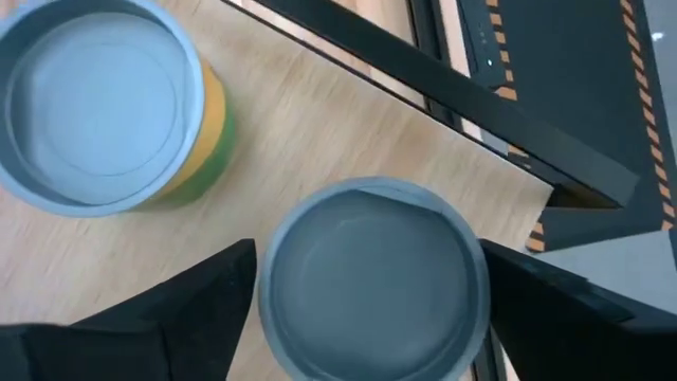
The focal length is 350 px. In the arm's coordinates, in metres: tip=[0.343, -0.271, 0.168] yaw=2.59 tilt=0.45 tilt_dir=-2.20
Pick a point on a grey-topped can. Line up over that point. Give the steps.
Grey-topped can: pixel (372, 277)
Spot straight below the gripper: (370, 252)
Offset right in the image ≈ 0.000 m
Offset up in the image ≈ -0.007 m
Image right, in the arm's axes = (cos(yaw), sin(yaw)) = (cos(2.59), sin(2.59)) = (-0.852, 0.524)
Image up, in the arm's axes = (-sin(yaw), cos(yaw)) = (-0.524, -0.852)
Move = offset right × image right + offset up × image up = 0.000 × (-0.852, 0.524) + (-0.007) × (-0.524, -0.852) = (0.004, 0.006) m
New position = tip + move = (0.343, -0.271) + (0.004, 0.006) = (0.347, -0.265) m
Length of the move = √(0.004² + 0.006²) = 0.007 m
Already lined up (within 0.02 m)? 0.007 < 0.02, so yes
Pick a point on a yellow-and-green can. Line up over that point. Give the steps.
Yellow-and-green can: pixel (94, 101)
Spot straight below the gripper: (370, 252)
Offset right in the image ≈ -0.085 m
Offset up in the image ≈ 0.046 m
Image right, in the arm's axes = (cos(yaw), sin(yaw)) = (cos(2.59), sin(2.59)) = (-0.852, 0.524)
Image up, in the arm's axes = (-sin(yaw), cos(yaw)) = (-0.524, -0.852)
Move = offset right × image right + offset up × image up = -0.085 × (-0.852, 0.524) + 0.046 × (-0.524, -0.852) = (0.048, -0.084) m
New position = tip + move = (0.343, -0.271) + (0.048, -0.084) = (0.391, -0.355) m
Length of the move = √(0.048² + (-0.084)²) = 0.097 m
Already lined up (within 0.02 m)? 0.097 ≥ 0.02, so no
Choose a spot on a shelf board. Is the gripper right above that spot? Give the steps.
Shelf board: pixel (318, 116)
Spot straight below the gripper: (370, 252)
Offset right in the image ≈ -0.018 m
Offset up in the image ≈ 0.051 m
Image right, in the arm's axes = (cos(yaw), sin(yaw)) = (cos(2.59), sin(2.59)) = (-0.852, 0.524)
Image up, in the arm's axes = (-sin(yaw), cos(yaw)) = (-0.524, -0.852)
Move = offset right × image right + offset up × image up = -0.018 × (-0.852, 0.524) + 0.051 × (-0.524, -0.852) = (-0.011, -0.053) m
New position = tip + move = (0.343, -0.271) + (-0.011, -0.053) = (0.332, -0.324) m
Length of the move = √((-0.011)² + (-0.053)²) = 0.054 m
Lined up (within 0.02 m)? 0.054 ≥ 0.02, so no
